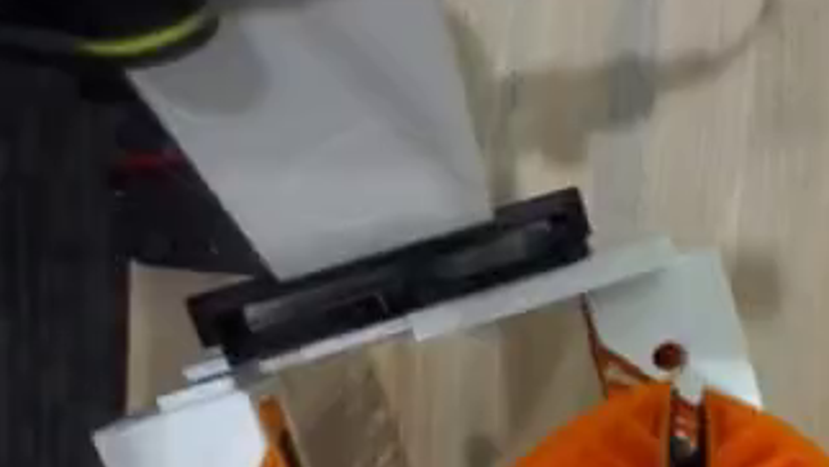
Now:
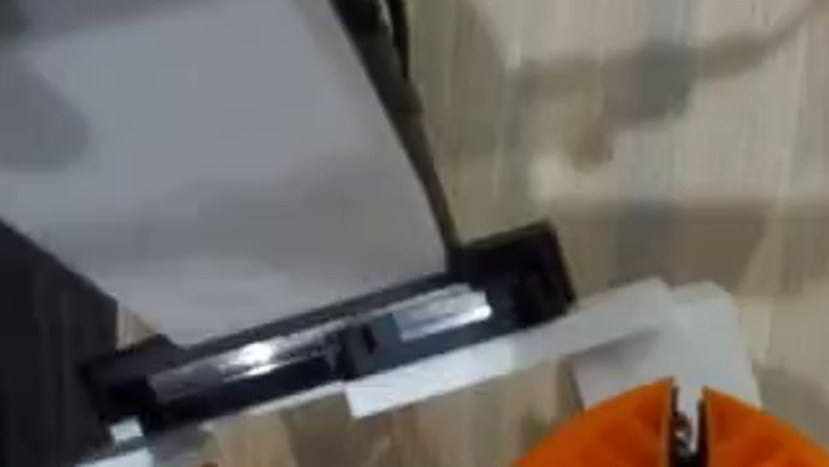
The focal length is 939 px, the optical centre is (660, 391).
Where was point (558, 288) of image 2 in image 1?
[583, 237]
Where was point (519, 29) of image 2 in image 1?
[505, 48]
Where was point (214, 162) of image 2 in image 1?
[343, 115]
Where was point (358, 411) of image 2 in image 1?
[419, 336]
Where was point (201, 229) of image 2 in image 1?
[321, 172]
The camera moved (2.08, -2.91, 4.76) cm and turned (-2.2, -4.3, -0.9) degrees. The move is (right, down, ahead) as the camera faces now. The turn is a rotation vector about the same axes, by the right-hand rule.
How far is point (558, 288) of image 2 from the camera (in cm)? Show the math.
In image 1: (583, 237)
Lens distortion: small
With the camera's turn undone = (583, 237) rotated by (2.2, 4.3, 0.9) degrees = (656, 200)
Parallax in x = 656 - 558 = 98 px
Pixels from centre = 656 - 660 = -4 px
Depth = (focal length × move right - pixels from centre × move ahead) / parallax = (939 × 2.08 - (-4) × 4.76) / 98 = (1953.12 - (-19.04)) / 98 = 1972.16 / 98 = 20.1 cm
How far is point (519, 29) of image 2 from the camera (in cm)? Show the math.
In image 1: (505, 48)
Lens distortion: small
With the camera's turn undone = (505, 48) rotated by (2.2, 4.3, 0.9) degrees = (581, 8)
Parallax in x = 581 - 519 = 62 px
Pixels from centre = 581 - 660 = -79 px
Depth = (focal length × move right - pixels from centre × move ahead) / parallax = (939 × 2.08 - (-79) × 4.76) / 62 = (1953.12 - (-376.04)) / 62 = 2329.16 / 62 = 37.6 cm
